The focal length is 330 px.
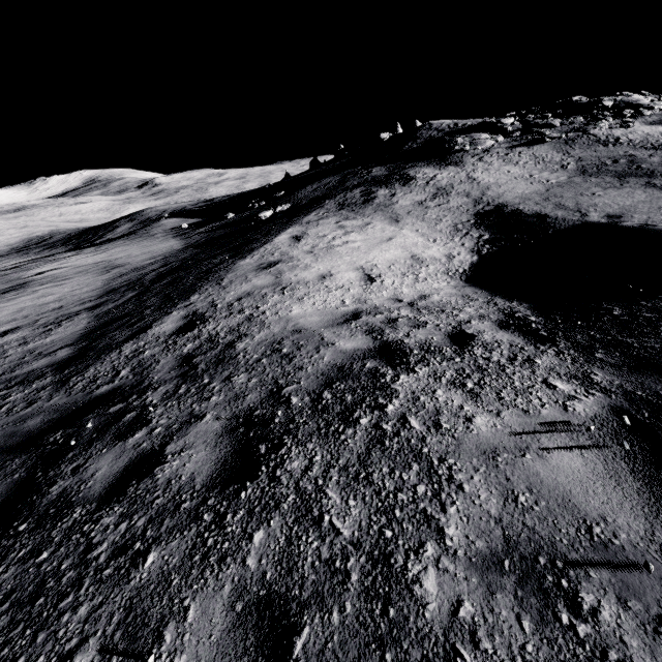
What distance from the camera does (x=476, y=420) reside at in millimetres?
2811

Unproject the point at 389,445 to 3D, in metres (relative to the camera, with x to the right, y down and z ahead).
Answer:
(0.48, 0.94, 2.72)

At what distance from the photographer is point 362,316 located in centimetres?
586

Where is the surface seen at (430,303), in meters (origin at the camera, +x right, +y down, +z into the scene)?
(1.95, -0.53, 6.45)

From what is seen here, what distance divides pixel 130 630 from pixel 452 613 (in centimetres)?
174

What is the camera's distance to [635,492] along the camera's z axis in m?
2.04

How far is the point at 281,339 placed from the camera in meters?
5.15

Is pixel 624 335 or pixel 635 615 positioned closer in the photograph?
pixel 635 615

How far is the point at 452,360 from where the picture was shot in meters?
3.96

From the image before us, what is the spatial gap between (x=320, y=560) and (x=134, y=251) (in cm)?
2074

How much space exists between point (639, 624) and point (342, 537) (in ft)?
4.71

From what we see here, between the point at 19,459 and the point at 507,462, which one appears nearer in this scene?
the point at 507,462

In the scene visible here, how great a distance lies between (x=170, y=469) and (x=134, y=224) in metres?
71.9

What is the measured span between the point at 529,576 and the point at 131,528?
262 centimetres

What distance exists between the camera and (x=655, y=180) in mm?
12586

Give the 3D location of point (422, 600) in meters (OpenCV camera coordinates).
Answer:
(0.47, 1.39, 1.70)

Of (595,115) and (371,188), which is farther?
(595,115)

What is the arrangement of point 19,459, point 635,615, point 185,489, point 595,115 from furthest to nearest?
point 595,115 > point 19,459 > point 185,489 > point 635,615

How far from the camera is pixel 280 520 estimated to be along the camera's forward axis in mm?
2275

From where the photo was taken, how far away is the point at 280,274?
8.28 metres

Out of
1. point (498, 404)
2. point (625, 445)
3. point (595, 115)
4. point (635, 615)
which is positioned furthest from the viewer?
point (595, 115)

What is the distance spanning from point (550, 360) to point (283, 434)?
3.15 meters

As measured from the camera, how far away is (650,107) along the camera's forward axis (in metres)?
21.0
